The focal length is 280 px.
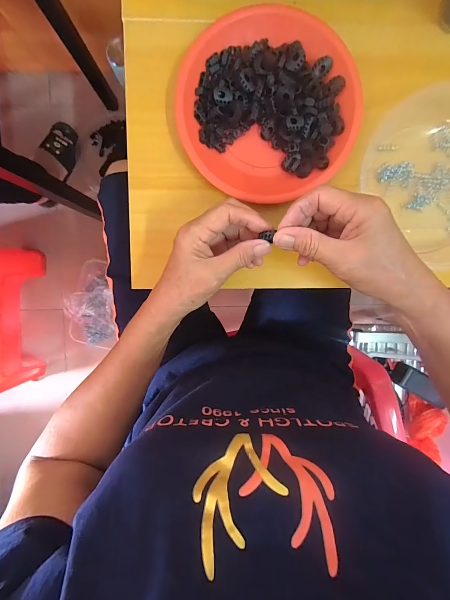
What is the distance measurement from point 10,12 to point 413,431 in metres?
1.317

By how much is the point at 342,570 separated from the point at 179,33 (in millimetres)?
464

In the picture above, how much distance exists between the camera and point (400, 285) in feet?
0.747

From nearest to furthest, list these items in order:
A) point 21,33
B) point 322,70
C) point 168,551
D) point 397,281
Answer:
point 168,551, point 397,281, point 322,70, point 21,33

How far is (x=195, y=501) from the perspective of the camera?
6.53 inches

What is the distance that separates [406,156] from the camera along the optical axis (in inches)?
13.17

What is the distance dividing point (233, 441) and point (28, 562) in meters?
0.140

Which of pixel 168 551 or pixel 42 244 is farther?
pixel 42 244

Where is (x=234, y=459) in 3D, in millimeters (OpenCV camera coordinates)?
(6, 104, 188)

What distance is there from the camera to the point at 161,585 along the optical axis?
136 mm

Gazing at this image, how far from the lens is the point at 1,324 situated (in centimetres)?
70.4

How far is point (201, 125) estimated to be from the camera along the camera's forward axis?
1.027ft

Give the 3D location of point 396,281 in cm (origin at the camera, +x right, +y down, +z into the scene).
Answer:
(13.6, -1.5, 22.7)

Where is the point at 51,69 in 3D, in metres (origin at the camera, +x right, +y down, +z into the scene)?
(-0.444, -0.590, 0.708)

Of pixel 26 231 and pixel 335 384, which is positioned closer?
pixel 335 384

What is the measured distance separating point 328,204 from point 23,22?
2.825 ft

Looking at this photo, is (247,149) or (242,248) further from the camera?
(247,149)

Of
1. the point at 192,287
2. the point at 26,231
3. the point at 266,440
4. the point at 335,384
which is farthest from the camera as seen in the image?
the point at 26,231

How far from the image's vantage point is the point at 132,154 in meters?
0.323

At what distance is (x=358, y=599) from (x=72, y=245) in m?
0.955

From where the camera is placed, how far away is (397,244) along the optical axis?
0.222 meters

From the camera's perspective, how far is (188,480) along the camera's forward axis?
17.7cm

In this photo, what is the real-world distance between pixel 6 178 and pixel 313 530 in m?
0.549
